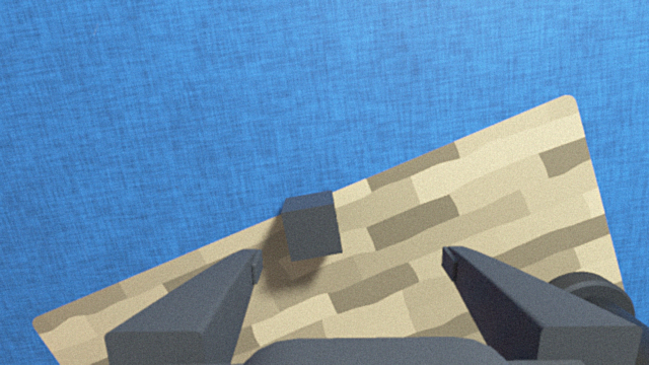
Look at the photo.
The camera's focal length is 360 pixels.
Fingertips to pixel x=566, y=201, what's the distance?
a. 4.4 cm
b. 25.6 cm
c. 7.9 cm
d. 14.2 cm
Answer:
b
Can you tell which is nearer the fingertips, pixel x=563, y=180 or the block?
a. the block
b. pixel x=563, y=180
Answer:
a
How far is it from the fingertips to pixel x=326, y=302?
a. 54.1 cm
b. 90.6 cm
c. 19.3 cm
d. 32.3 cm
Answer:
c
